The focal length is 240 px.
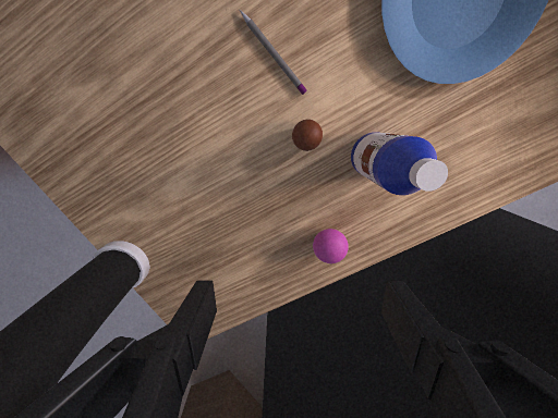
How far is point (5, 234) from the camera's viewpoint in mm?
1320

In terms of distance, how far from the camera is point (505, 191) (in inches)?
15.61

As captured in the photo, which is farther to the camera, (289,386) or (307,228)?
(289,386)

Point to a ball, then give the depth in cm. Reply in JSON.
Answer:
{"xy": [306, 135], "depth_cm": 32.3}

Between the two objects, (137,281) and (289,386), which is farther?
(289,386)

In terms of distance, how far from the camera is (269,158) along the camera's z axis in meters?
0.376

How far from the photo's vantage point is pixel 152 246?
0.427 metres

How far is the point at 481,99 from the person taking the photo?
0.349 meters

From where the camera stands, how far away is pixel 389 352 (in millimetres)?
619

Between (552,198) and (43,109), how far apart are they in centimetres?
200.0

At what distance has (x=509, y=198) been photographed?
401 millimetres

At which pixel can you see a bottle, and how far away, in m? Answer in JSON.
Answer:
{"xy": [399, 162], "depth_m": 0.254}

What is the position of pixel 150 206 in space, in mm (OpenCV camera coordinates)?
(-212, -5, 401)

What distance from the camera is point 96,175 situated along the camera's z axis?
383 mm

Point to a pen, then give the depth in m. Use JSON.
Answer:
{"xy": [274, 53], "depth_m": 0.320}

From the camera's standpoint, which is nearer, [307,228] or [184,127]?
[184,127]

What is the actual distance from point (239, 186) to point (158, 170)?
0.128m

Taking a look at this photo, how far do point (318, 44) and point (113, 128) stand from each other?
317 mm

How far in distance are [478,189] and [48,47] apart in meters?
0.665

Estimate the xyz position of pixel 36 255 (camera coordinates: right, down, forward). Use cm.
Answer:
(-136.8, 26.1, 136.6)
